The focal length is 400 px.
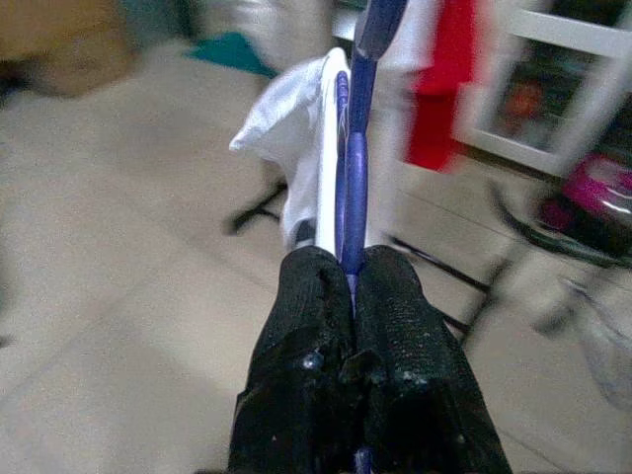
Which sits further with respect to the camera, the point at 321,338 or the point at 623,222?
the point at 623,222

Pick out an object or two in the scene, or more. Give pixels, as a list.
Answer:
- blue hanger (353, 158)

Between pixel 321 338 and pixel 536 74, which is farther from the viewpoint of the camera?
pixel 536 74

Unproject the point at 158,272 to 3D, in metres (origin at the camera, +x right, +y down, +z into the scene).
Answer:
(-0.386, 0.095, 0.964)

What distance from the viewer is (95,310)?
0.909m

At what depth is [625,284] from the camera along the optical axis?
39.14 inches

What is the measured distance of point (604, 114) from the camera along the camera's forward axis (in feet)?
3.224

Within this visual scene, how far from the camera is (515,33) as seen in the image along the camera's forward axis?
3.215ft

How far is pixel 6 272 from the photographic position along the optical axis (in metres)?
0.971

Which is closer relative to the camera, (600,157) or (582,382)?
(582,382)

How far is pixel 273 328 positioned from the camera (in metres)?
0.067

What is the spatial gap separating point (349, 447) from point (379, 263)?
0.127 feet

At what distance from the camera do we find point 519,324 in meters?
0.924

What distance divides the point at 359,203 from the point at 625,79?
1.150 m

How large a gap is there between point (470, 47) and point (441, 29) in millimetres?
43

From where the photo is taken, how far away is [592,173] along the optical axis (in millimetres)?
1008

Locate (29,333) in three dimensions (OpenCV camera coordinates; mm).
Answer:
(-647, 225, 885)

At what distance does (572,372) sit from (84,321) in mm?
1091
